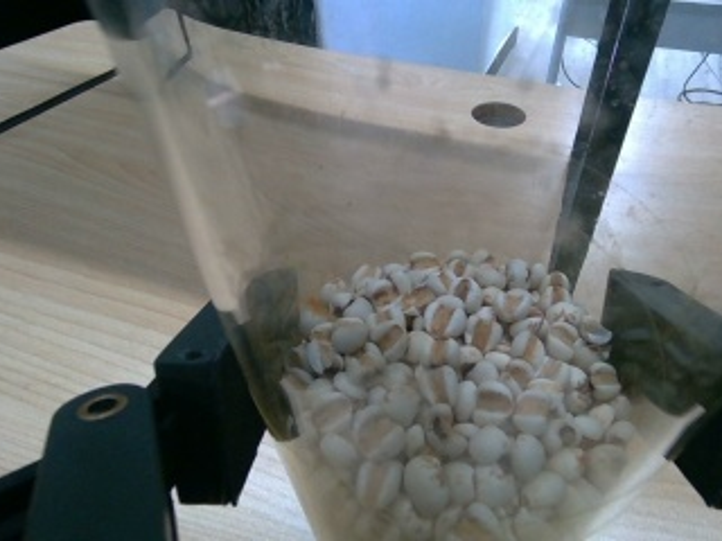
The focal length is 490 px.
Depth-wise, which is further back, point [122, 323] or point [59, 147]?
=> point [59, 147]
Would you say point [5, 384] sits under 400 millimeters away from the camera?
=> yep
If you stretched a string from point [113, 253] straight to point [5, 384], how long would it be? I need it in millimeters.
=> 93 millimeters
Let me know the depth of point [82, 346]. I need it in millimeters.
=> 256 millimeters
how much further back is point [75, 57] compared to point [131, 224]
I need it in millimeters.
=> 224 millimeters
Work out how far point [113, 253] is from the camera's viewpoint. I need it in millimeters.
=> 308 millimeters
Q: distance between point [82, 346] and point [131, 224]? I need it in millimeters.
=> 99 millimeters
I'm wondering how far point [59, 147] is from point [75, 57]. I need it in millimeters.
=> 208 millimeters
